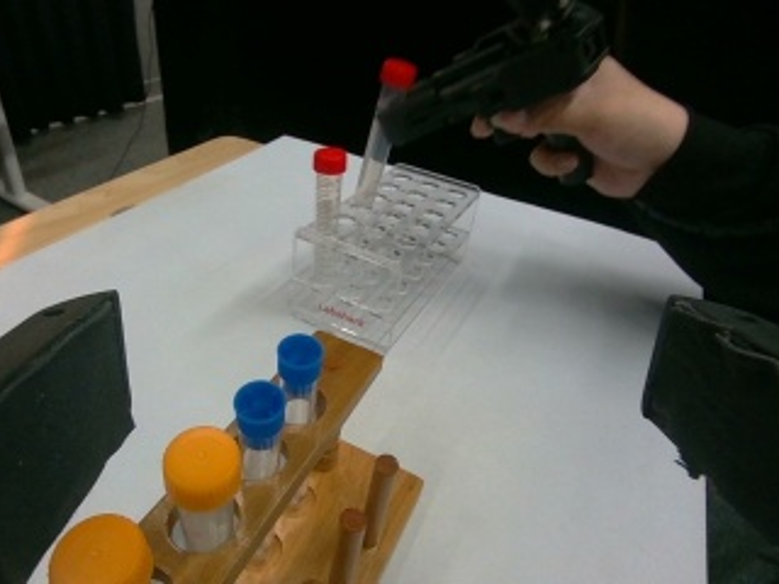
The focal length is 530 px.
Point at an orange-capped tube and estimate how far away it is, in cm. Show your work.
Location: (200, 456)
Edge pixels: (166, 489), (239, 489)
Size in the image = 239 - 166 = 73 px
True size ≈ 1.9 cm
Depth = focal length · true size / size in the image = 530 · 1.9 / 73 = 13.8 cm
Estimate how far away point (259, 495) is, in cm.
17.9
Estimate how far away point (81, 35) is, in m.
2.208
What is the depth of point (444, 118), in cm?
33.4
